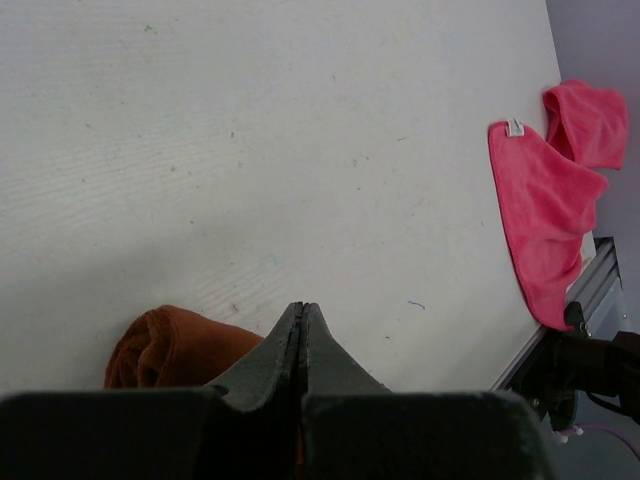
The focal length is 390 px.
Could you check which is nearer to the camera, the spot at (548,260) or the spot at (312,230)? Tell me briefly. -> The spot at (312,230).
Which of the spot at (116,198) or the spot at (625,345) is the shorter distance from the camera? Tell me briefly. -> The spot at (116,198) is in front.
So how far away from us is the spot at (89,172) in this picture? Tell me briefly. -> Somewhere near 19.1 cm.
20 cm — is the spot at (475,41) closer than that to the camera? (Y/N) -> N.
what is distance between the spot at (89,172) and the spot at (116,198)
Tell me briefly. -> The distance is about 1.7 cm.
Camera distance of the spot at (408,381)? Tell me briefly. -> I'd say 32.8 cm.
